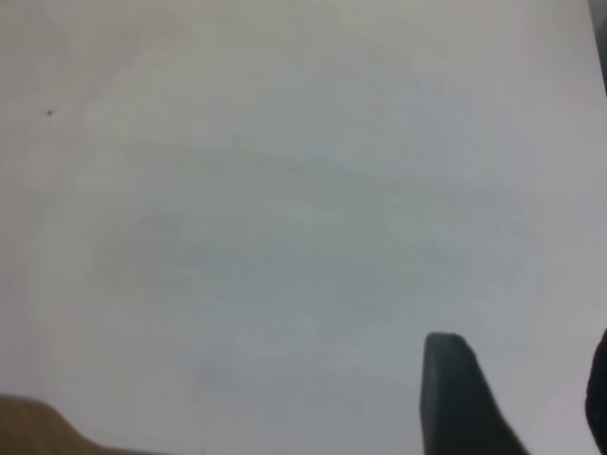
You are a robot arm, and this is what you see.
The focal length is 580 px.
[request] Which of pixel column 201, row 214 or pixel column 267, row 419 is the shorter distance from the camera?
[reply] Pixel column 267, row 419.
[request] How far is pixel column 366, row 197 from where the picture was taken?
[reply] 49.0 centimetres.
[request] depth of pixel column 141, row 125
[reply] 51.3 centimetres.
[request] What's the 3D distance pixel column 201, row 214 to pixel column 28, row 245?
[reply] 13.4 centimetres.
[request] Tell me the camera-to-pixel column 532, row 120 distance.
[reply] 53.7 centimetres.
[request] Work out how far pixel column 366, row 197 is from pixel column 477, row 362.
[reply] 15.9 centimetres.
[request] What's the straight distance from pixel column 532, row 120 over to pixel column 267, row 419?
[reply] 35.9 centimetres.
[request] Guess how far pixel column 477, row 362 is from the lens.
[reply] 42.8 centimetres.
